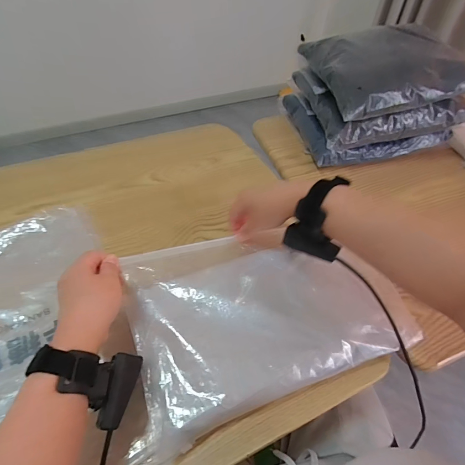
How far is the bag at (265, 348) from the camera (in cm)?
40.2
